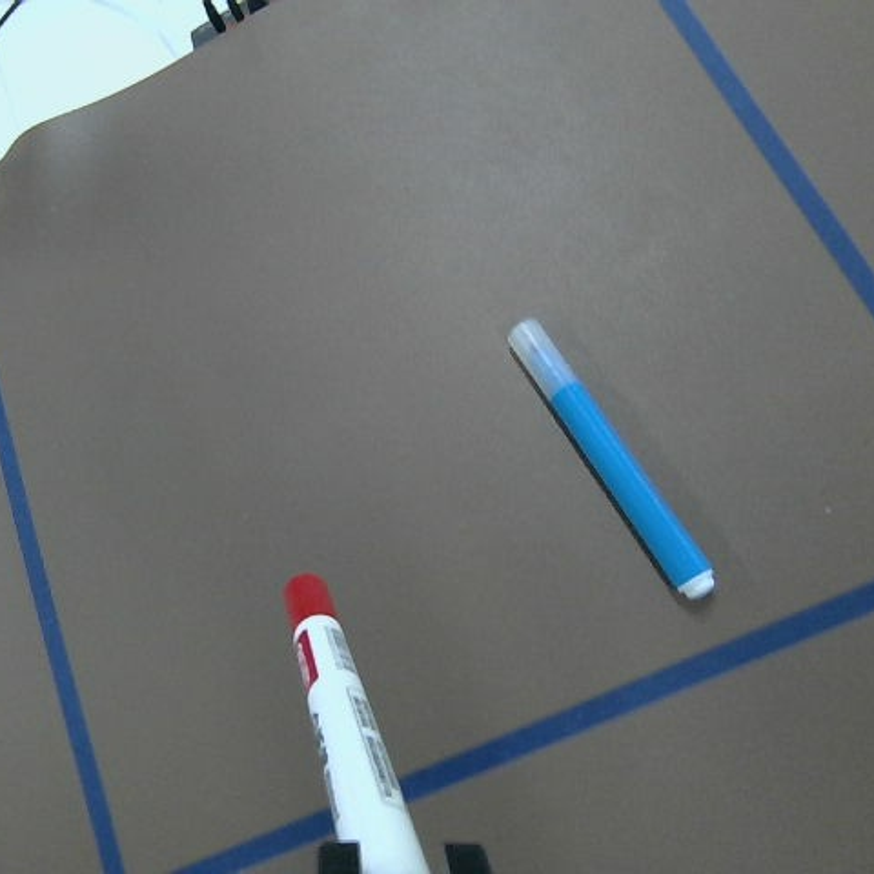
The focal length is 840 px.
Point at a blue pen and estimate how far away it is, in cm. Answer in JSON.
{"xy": [685, 565], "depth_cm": 32.9}
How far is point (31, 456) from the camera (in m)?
0.446
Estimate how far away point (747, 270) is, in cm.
36.4
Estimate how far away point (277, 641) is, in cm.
38.0
